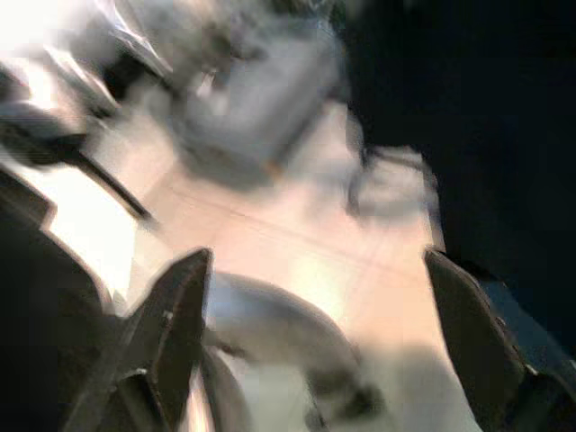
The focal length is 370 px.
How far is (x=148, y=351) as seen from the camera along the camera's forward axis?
0.07 m

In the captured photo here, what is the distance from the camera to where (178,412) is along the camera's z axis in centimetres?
7.1

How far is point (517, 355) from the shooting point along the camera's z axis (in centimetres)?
6.8

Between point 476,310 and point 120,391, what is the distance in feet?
0.25

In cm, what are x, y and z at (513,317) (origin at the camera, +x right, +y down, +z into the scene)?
(4.6, 2.2, 7.6)

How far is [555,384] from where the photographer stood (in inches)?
2.55

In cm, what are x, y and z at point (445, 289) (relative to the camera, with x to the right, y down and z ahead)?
(4.2, 2.2, 9.9)

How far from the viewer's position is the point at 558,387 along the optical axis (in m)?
0.07

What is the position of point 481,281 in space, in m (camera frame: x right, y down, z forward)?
(0.045, 0.017, 0.085)

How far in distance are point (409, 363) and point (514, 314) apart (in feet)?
2.86

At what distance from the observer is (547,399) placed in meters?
0.07

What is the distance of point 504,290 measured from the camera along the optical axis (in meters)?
0.08

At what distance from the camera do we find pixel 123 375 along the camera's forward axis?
0.214 feet

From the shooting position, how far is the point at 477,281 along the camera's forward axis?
0.281 feet
